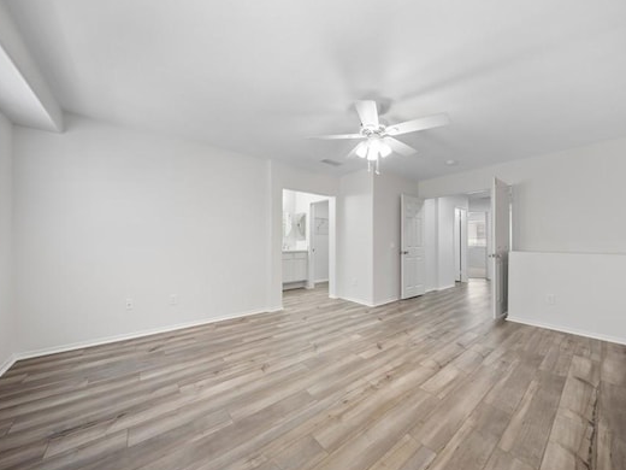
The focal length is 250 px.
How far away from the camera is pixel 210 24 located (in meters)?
1.63

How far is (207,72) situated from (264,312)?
127 inches

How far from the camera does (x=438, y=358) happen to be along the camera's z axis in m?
2.36

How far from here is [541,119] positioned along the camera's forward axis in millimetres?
2575

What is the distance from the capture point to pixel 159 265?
10.8ft

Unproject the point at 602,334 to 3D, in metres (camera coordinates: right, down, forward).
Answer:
(3.54, 1.21, 2.73)

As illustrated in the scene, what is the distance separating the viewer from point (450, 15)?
1.43 meters

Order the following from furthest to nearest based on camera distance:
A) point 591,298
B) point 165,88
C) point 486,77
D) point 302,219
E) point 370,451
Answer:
point 302,219 → point 591,298 → point 165,88 → point 486,77 → point 370,451

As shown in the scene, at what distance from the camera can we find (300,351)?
2610 millimetres

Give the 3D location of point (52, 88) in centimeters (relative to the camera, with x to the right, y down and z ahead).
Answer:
(-228, -128, 239)

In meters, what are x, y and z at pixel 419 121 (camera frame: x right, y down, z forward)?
(0.94, -0.98, 2.12)

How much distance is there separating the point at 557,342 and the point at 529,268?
1.12m

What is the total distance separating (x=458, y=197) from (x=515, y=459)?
21.5ft

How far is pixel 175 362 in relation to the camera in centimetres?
246

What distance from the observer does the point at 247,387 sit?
1.99m

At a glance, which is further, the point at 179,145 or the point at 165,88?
the point at 179,145

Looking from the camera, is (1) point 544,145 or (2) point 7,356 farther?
(1) point 544,145

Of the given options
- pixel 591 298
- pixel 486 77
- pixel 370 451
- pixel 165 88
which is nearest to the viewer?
pixel 370 451

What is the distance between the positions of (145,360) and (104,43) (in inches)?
104

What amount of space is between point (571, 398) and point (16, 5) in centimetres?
441

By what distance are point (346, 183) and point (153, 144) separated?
3157mm

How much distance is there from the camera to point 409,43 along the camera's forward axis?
1.65 metres
